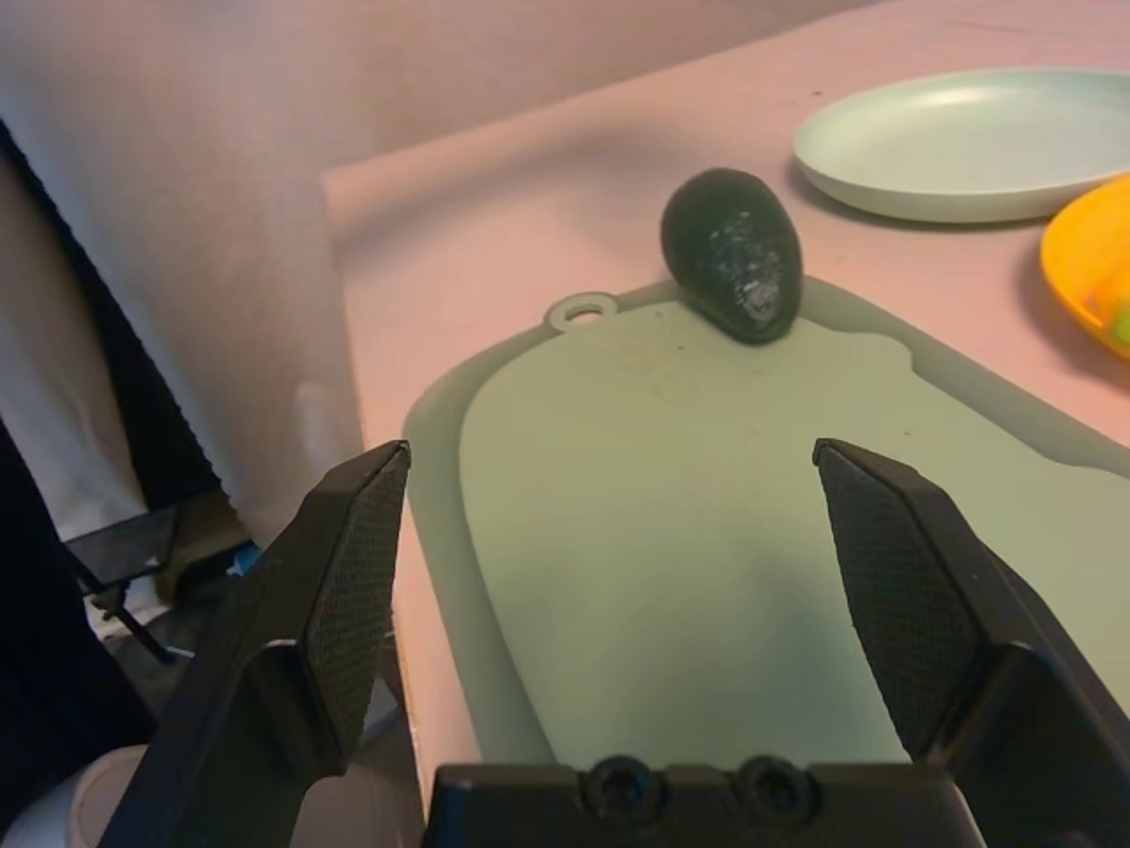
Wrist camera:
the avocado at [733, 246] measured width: 6 centimeters
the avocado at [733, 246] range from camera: 31 centimeters
